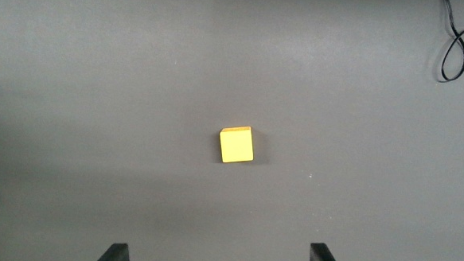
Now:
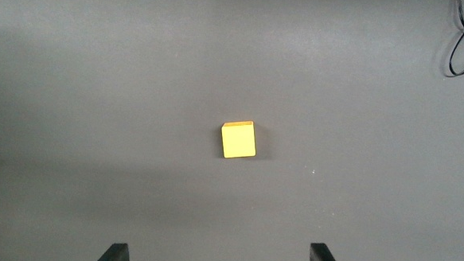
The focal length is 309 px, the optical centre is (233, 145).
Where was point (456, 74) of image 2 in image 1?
[448, 79]
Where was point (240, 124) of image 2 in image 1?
[238, 129]
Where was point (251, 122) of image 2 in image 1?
[248, 128]
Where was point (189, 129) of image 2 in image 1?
[188, 134]
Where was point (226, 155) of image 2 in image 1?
[224, 160]
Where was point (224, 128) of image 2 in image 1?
[222, 133]
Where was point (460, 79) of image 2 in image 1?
[452, 85]
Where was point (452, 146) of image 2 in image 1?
[446, 150]
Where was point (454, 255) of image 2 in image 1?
[450, 258]
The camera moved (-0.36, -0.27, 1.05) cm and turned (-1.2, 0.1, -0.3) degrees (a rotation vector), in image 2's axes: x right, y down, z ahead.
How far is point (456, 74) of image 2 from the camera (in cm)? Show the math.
Match in image 1: (448, 79)
Lens distortion: small
Without the rotation = (448, 79) rotated by (1.2, -0.1, 0.3) degrees = (449, 73)
Disparity in x = 449 - 456 = -7 px, too small to triangulate
Depth by eye ~ 50.4 cm
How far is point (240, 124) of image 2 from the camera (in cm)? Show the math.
Match in image 1: (238, 129)
Lens distortion: small
Without the rotation = (238, 129) rotated by (1.2, -0.1, 0.3) degrees = (238, 123)
Disparity in x = 238 - 240 = -2 px, too small to triangulate
Depth by eye ~ 50.3 cm
